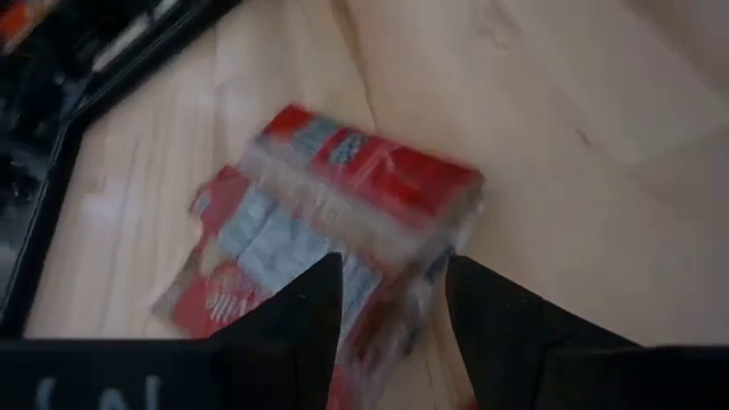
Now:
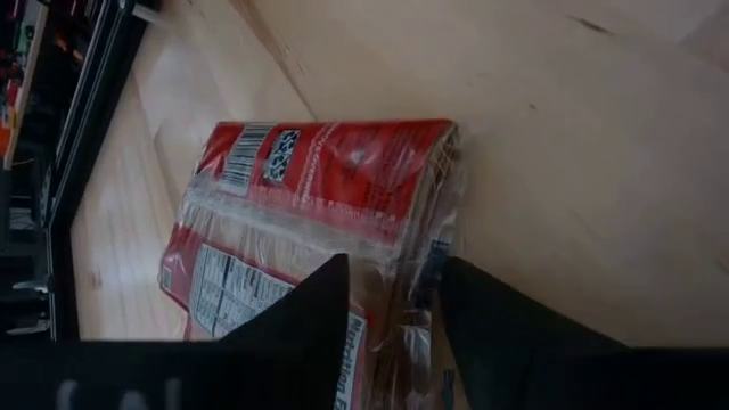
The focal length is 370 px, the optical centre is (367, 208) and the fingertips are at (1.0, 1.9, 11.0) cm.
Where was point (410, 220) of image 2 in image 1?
[438, 224]
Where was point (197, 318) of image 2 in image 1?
[226, 240]
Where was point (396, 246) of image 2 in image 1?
[422, 238]
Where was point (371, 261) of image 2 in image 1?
[401, 241]
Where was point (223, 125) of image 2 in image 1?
[296, 108]
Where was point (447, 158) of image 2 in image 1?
[474, 194]
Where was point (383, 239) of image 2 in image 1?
[413, 230]
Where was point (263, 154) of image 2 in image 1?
[331, 143]
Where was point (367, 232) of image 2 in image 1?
[402, 221]
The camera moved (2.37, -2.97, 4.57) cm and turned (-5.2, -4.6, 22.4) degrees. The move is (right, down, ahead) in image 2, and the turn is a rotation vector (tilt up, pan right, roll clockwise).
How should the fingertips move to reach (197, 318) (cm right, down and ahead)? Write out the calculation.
Same point in image 1: (226, 240)
Lens distortion: small
Corrected for the turn = (226, 240) rotated by (5.2, 4.6, -22.4) degrees = (275, 251)
Disparity in x = 275 - 197 = 78 px
Pixels from centre = 275 - 367 = -92 px
Depth = (focal length * move right - pixels from centre * move ahead) / disparity = (370 * 2.37 - (-92) * 4.57) / 78 = (876.9 - (-420.44)) / 78 = 1297.34 / 78 = 16.6 cm
Right of the camera = (x - centre x) * depth / focal length = (197 - 367) * 16.6 / 370 = -7.6 cm
Down from the camera = (y - centre y) * depth / focal length = (318 - 208) * 16.6 / 370 = 4.9 cm
From the fingertips = (right, down, depth) - fingertips = (-7.6, 4.9, 16.6) - (1.0, 1.9, 11.0) = (-8.6, 3.0, 5.6) cm
Would closing now pinch that exact spot? no
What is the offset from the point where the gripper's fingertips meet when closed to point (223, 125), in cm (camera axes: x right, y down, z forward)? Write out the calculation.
Same point in image 1: (296, 108)
Lens distortion: small
Corrected for the turn = (296, 108) rotated by (5.2, 4.6, -22.4) degrees = (285, 103)
Disparity in x = 285 - 223 = 62 px
Pixels from centre = 285 - 367 = -82 px
Depth = (focal length * move right - pixels from centre * move ahead) / disparity = (370 * 2.37 - (-82) * 4.57) / 62 = (876.9 - (-374.74)) / 62 = 1251.64 / 62 = 20.2 cm
Right of the camera = (x - centre x) * depth / focal length = (223 - 367) * 20.2 / 370 = -7.9 cm
Down from the camera = (y - centre y) * depth / focal length = (125 - 208) * 20.2 / 370 = -4.5 cm
From the fingertips = (right, down, depth) - fingertips = (-7.9, -4.5, 20.2) - (1.0, 1.9, 11.0) = (-8.9, -6.4, 9.2) cm
Would closing now pinch that exact spot? no
